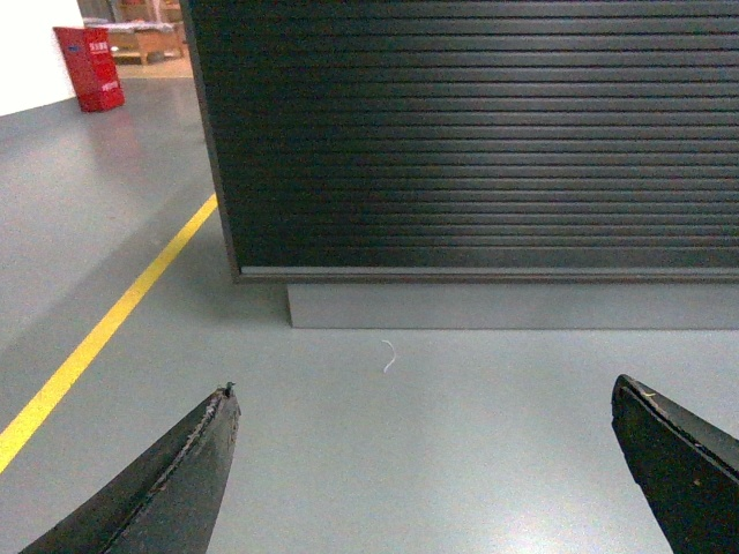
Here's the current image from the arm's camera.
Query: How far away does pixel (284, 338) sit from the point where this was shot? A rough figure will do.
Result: 104 centimetres
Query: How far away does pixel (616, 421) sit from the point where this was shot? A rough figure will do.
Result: 10 centimetres
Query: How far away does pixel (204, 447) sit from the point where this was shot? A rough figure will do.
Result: 8 centimetres
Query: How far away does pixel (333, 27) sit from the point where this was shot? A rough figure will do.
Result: 71 centimetres
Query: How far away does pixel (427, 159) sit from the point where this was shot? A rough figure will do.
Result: 81 centimetres
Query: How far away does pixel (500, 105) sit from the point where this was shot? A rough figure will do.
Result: 77 centimetres
